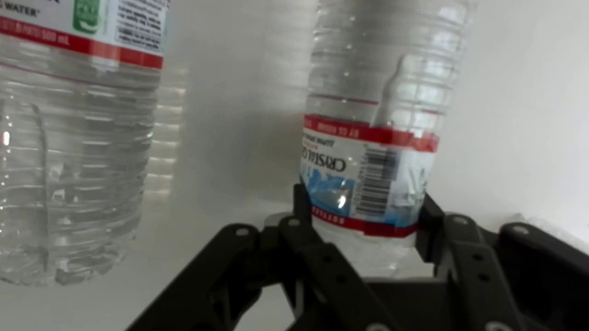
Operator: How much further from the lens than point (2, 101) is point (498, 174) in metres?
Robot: 0.082 m
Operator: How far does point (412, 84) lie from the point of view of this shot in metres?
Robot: 0.121 m
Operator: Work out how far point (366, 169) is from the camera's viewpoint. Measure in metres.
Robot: 0.129 m
